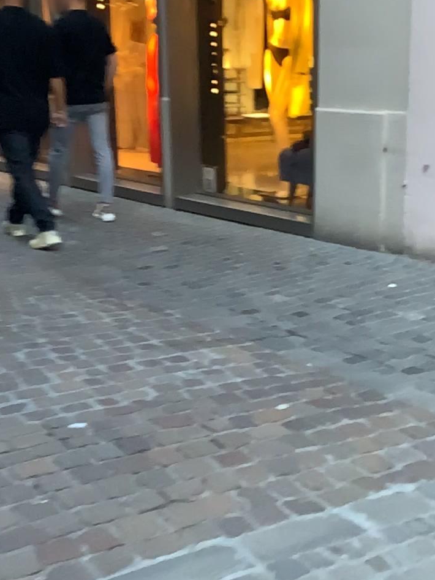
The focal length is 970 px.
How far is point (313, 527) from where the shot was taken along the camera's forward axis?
251cm

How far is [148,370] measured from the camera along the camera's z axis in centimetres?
379

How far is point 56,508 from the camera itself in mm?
2660

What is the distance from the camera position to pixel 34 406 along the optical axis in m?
3.41

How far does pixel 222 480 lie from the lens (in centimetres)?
280

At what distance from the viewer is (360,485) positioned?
2.76 metres

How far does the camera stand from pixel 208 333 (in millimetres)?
4304

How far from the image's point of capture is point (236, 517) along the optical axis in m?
2.57
